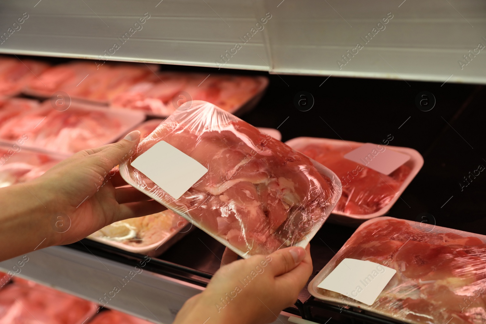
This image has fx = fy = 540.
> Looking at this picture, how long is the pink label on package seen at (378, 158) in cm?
8.2 centimeters.
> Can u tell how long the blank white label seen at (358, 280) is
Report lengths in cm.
7.2 centimeters.
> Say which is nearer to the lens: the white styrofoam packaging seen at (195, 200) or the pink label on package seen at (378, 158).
The white styrofoam packaging.
